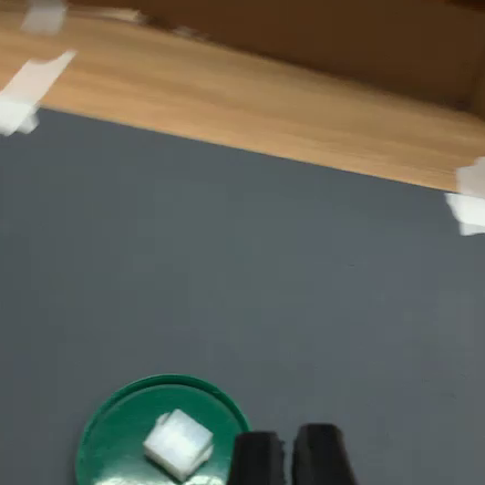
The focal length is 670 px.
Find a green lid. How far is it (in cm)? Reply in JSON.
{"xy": [110, 454], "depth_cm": 33.5}
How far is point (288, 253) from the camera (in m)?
0.454
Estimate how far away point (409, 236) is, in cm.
48.1
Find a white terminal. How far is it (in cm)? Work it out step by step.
Location: (178, 443)
Opposite edges: (155, 425), (202, 462)
Span in pixels = sqrt((202 - 155)^2 + (462 - 425)^2) = 60 px
True span: about 2.9 cm
Distance = focal length * true span / span in pixels = 670 * 2.9 / 60 = 32.4 cm
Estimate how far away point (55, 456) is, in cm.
33.4
